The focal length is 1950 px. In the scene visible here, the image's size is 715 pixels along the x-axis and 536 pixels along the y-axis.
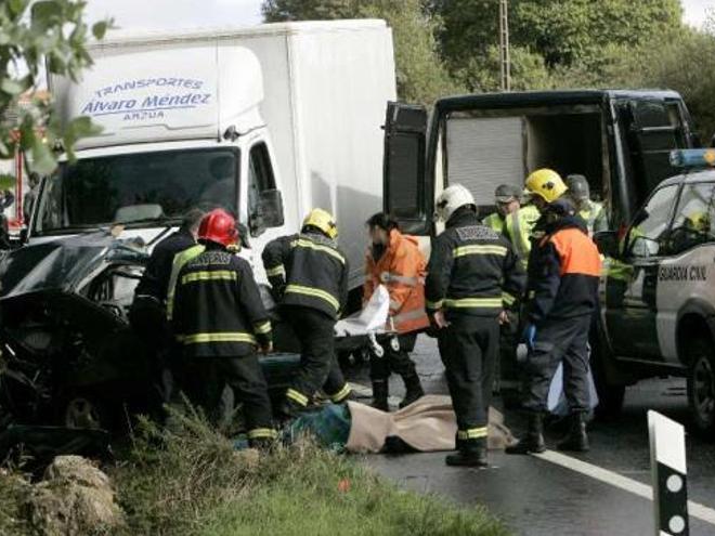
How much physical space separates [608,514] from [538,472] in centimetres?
173

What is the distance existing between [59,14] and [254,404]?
7.38 metres

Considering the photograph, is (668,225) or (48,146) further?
(668,225)

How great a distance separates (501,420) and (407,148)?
18.7ft

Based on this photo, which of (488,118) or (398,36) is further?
(398,36)

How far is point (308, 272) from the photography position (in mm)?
13103

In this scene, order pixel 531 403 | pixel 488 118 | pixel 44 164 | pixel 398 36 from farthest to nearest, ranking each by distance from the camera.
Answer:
pixel 398 36 > pixel 488 118 > pixel 531 403 > pixel 44 164

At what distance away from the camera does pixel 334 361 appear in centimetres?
1357

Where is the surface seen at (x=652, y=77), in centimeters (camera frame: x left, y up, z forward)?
(-682, 440, 4507)

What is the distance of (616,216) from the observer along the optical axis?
17680 mm

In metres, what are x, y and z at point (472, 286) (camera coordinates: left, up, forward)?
(-0.74, -0.12, 12.46)

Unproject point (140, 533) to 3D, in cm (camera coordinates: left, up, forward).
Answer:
(103, -126, 929)

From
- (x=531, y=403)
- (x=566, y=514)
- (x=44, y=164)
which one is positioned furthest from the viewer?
(x=531, y=403)

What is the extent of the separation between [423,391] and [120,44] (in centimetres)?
450

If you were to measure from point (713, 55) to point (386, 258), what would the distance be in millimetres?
28063

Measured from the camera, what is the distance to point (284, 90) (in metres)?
17.8

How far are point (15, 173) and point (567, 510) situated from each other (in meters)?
6.19

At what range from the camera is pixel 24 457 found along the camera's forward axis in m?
10.4

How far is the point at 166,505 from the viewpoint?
952 cm

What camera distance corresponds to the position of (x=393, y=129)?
18.7 metres

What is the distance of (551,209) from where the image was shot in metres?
12.9

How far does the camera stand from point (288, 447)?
1051 centimetres

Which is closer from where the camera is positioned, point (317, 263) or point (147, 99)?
point (317, 263)
